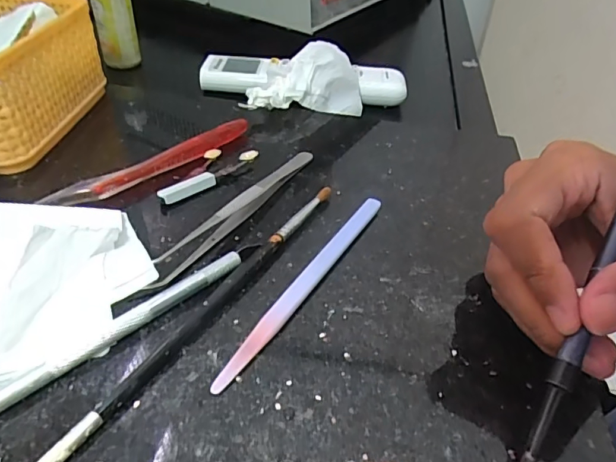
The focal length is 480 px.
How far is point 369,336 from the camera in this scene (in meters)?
0.203

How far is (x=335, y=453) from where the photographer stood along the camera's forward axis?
0.543ft

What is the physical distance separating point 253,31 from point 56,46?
0.266 metres

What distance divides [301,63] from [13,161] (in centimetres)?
19.9

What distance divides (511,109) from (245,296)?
1.052m

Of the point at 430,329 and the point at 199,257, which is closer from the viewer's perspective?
the point at 430,329

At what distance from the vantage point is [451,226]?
0.262 m

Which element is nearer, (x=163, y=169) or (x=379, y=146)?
(x=163, y=169)

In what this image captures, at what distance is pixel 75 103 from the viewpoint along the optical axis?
321mm

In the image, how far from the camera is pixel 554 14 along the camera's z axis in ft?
3.367

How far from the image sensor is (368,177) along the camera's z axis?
0.973 feet

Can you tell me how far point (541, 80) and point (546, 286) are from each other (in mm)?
1070

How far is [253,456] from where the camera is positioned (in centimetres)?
16.4

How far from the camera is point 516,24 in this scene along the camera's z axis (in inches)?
40.06

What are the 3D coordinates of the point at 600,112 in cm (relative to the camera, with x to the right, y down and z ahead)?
(69.3, -28.0, 109.7)

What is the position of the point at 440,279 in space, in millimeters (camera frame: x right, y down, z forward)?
(65, 24, 231)

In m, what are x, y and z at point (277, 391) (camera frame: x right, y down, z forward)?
(-0.012, 0.061, 0.183)

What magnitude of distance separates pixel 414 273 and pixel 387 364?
0.056 meters

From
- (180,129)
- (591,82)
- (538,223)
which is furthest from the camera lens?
(591,82)

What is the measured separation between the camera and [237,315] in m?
0.209

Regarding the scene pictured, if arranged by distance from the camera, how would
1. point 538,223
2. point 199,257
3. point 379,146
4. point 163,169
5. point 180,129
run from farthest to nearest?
point 180,129 > point 379,146 > point 163,169 > point 199,257 > point 538,223

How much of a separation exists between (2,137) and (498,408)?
279 mm
